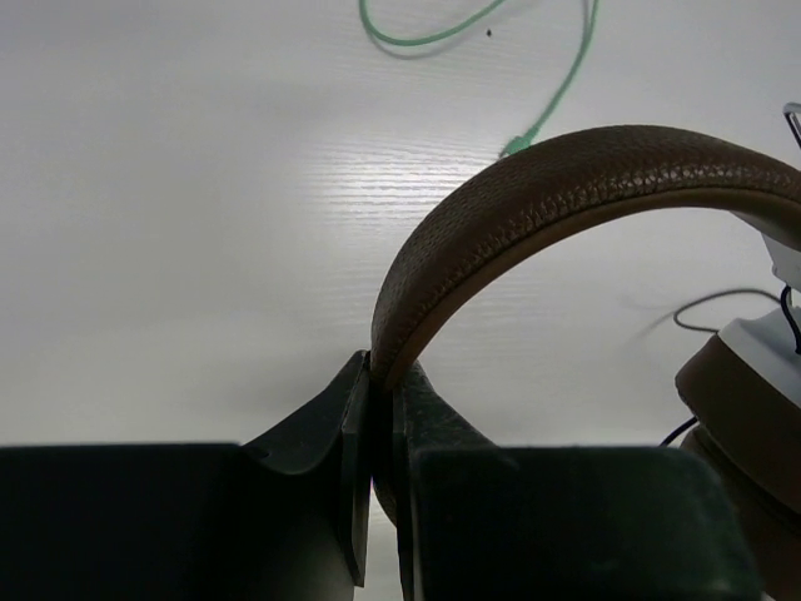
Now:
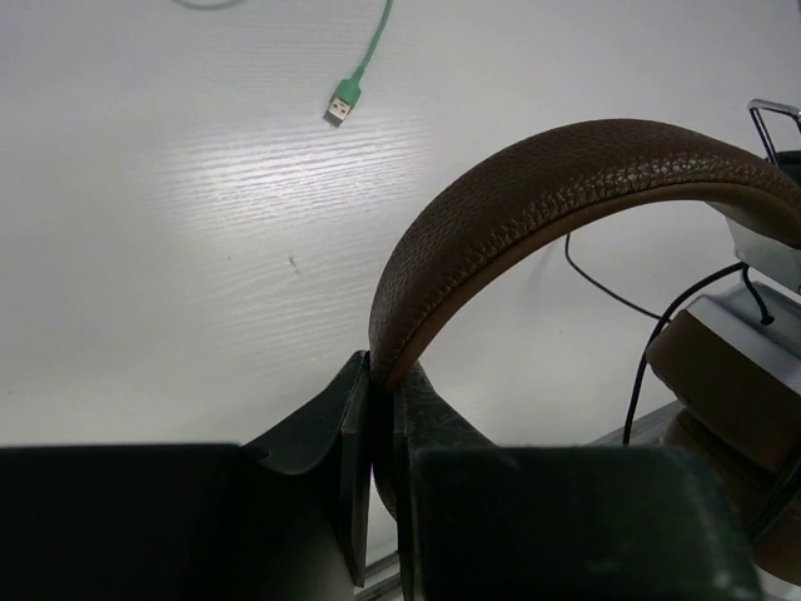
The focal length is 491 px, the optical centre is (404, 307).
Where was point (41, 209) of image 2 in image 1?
[235, 222]
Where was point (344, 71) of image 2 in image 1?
[519, 129]
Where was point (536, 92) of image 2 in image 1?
hidden
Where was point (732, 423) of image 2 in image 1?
moved
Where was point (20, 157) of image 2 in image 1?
[229, 175]
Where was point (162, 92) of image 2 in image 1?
[352, 130]
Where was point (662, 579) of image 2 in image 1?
on the gripper
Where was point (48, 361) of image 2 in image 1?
[213, 353]
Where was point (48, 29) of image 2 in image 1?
[273, 69]
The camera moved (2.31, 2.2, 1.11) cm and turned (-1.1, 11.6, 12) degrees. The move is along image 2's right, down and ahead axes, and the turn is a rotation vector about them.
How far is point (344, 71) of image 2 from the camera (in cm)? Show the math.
Same point in image 1: (519, 129)
Lens distortion: small
With the camera's turn undone = (519, 129) rotated by (1.1, -11.6, -12) degrees = (379, 112)
Parallax in y = 112 - 71 = 41 px
Pixels from centre = 112 - 307 = -195 px
Depth = (focal length · move down - pixels from centre · move ahead) / parallax = (491 · 2.2 - (-195) · 1.11) / 41 = (1080.2 - (-216.45)) / 41 = 1296.65 / 41 = 31.6 cm
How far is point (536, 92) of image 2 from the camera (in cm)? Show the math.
Same point in image 1: hidden, so can't triangulate
Depth by eye ≈ 39.3 cm
